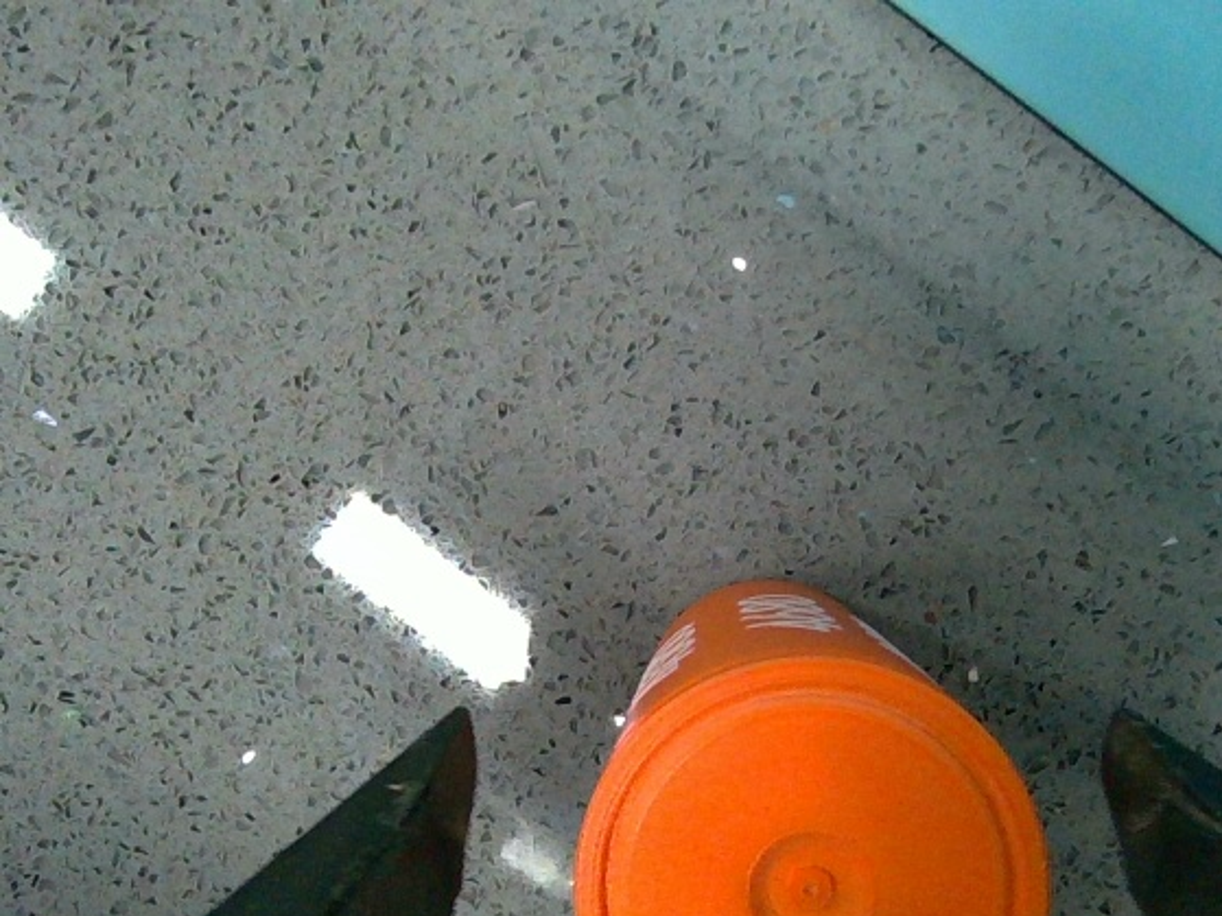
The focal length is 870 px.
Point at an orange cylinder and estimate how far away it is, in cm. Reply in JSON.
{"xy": [814, 864], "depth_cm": 8.1}
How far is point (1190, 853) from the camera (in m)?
0.083
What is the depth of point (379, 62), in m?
0.158
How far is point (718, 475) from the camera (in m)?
0.159
